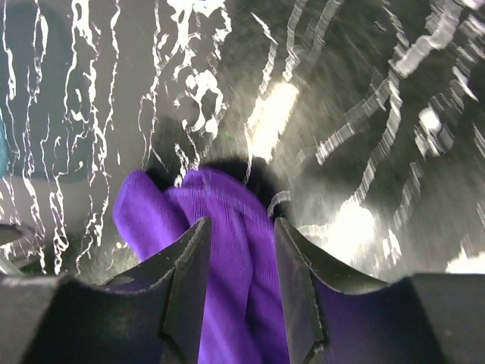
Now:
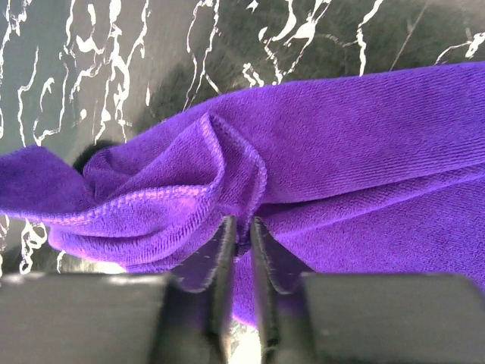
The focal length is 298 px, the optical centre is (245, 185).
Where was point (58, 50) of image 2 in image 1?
[61, 117]
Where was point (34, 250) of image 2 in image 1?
[62, 252]
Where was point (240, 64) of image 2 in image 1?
[173, 144]
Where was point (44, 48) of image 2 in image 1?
[52, 114]
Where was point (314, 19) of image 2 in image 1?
[216, 119]
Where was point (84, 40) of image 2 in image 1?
[75, 112]
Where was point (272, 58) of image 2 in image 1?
[192, 144]
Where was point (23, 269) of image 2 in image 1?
[57, 263]
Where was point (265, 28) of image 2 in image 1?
[186, 121]
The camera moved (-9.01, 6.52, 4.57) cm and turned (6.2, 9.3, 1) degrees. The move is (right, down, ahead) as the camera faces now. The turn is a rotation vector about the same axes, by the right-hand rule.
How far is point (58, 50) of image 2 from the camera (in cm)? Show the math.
Match in image 1: (61, 117)
Lens distortion: small
Corrected for the turn = (61, 117) rotated by (-6.2, -9.3, -1) degrees = (-10, 148)
Parallax in y = 148 - 50 = 98 px
Pixels from centre = 148 - 185 = -37 px
Depth = (focal length * move down - pixels from centre * move ahead) / parallax = (298 * 6.52 - (-37) * 4.57) / 98 = (1942.96 - (-169.09)) / 98 = 2112.05 / 98 = 21.6 cm
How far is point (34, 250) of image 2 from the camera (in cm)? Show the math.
Match in image 1: (62, 252)
Lens distortion: small
Corrected for the turn = (62, 252) rotated by (-6.2, -9.3, -1) degrees = (-19, 302)
Parallax in x = -19 - 34 = -53 px
Pixels from centre = -19 - 245 = -264 px
Depth = (focal length * move right - pixels from centre * move ahead) / parallax = (298 * (-9.01) - (-264) * 4.57) / (-53) = (-2684.98 - (-1206.48)) / (-53) = -1478.5 / (-53) = 27.9 cm
